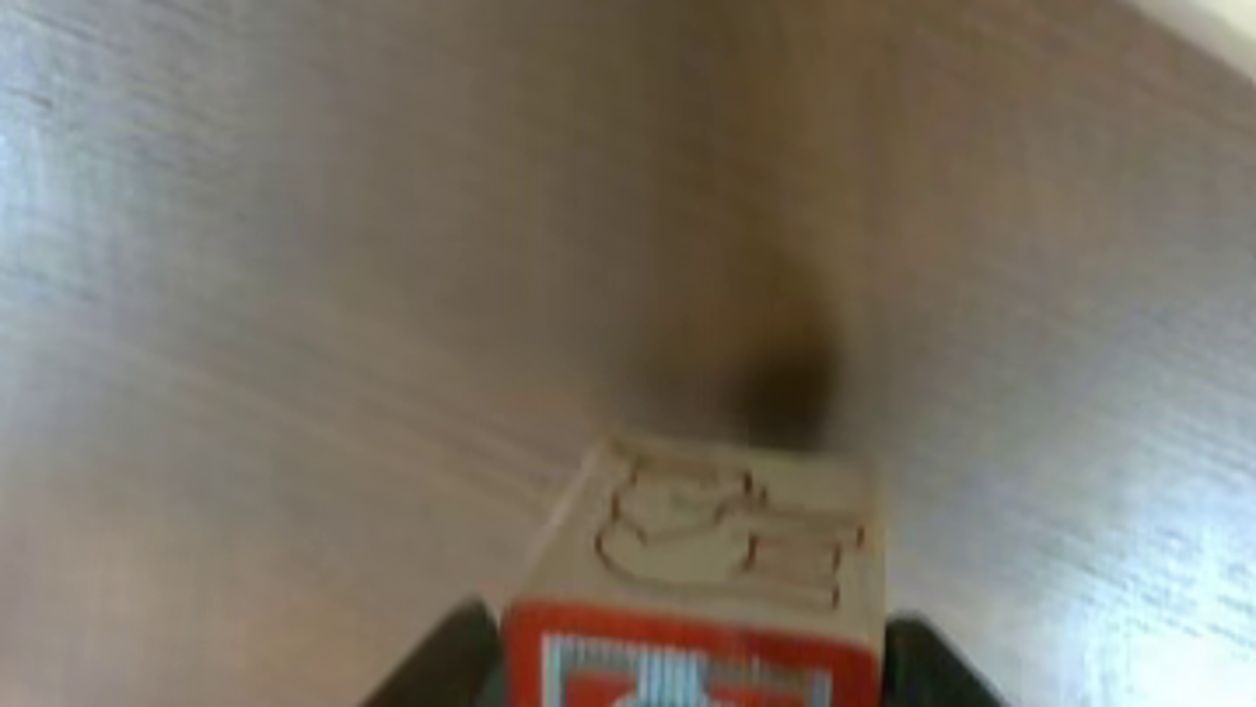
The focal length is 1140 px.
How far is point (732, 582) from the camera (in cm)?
8.8
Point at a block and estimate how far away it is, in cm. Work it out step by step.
Pixel: (697, 614)
Endpoints: (509, 663), (876, 663)
Size in pixels = 876 - 509 = 367 px
Real size ≈ 2.7 cm
Distance = focal length · real size / size in pixels = 1140 · 2.7 / 367 = 8.4 cm
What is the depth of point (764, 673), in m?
0.08
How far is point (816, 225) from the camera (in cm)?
11.3
